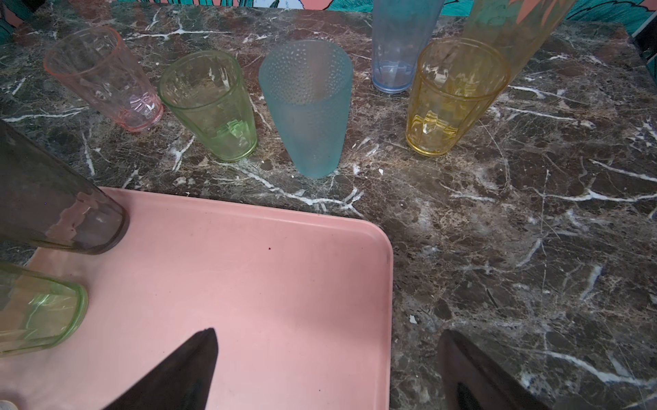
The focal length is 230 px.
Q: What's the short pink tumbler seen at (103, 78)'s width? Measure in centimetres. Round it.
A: 8 cm
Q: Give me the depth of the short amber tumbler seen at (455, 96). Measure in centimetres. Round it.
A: 21 cm
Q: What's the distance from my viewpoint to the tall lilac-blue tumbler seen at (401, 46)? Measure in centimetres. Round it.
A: 28 cm
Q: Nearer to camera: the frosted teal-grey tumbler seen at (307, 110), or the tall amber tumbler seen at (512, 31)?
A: the frosted teal-grey tumbler
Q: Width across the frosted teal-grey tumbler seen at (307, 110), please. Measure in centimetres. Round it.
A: 7 cm
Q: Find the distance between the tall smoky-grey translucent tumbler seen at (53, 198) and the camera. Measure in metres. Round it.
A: 0.19 m
